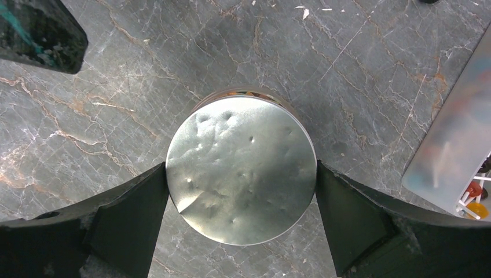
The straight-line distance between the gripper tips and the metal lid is 1.8 centimetres.
